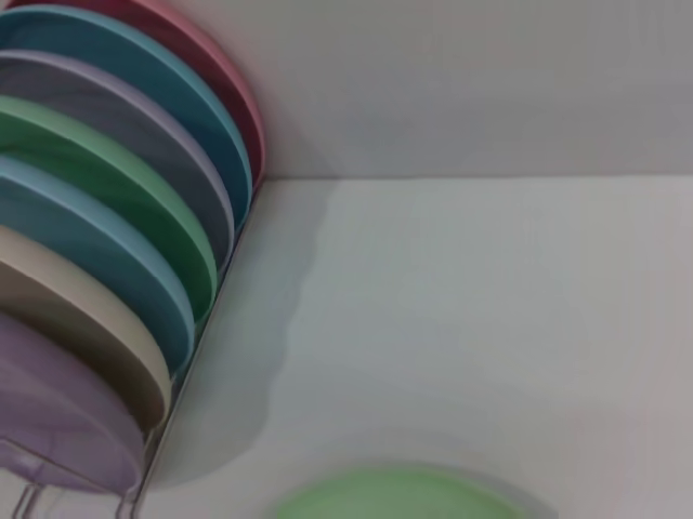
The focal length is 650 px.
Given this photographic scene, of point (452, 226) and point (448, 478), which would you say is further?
point (452, 226)

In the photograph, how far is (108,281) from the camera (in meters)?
0.338

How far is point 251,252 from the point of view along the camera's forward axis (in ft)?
1.538

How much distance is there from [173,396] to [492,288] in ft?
0.682

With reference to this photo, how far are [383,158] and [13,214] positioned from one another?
0.229 meters

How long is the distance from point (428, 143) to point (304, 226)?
0.351 feet

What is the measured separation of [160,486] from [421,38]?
29.0 centimetres

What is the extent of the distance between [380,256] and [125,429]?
18.2 cm

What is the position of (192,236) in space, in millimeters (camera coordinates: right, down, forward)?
(-89, -14, 363)

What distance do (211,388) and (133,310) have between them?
0.273 feet

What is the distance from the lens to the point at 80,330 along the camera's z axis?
312mm

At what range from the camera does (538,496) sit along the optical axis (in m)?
0.294

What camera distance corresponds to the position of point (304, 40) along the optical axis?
0.379m

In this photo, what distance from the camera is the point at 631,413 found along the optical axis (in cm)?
30.0

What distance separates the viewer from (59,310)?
11.98 inches

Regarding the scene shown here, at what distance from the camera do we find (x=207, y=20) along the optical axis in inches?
15.30

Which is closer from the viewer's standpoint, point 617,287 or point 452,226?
point 617,287

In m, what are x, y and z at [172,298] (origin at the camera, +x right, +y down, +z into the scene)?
(-0.096, 0.020, 0.350)

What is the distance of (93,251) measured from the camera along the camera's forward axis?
12.94 inches

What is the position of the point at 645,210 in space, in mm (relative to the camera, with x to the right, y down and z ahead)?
(161, -28, 365)

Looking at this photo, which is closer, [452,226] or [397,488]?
[397,488]
